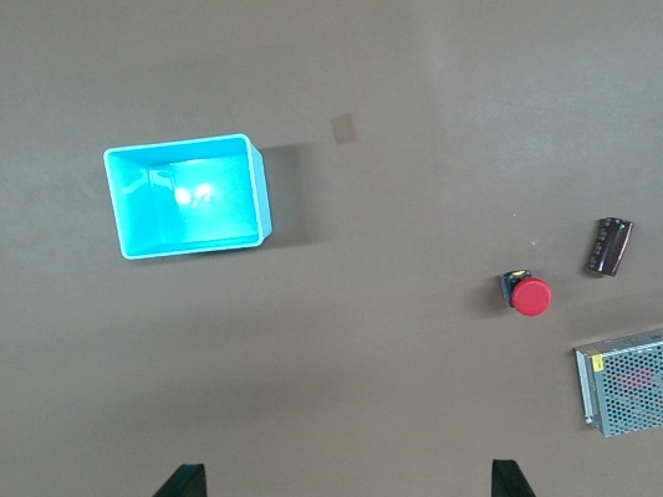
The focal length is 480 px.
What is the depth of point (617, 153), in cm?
52.5
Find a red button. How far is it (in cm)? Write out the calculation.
Position in the image: (531, 297)
Edge pixels: (517, 310), (545, 282)
Apparent span = √((545 - 517)² + (310 - 282)²) = 40 px
Physical span ≈ 3.9 cm
Depth = focal length · physical span / apparent span = 480 · 3.9 / 40 = 46.8 cm
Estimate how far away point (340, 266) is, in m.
0.548
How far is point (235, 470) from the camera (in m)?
0.590
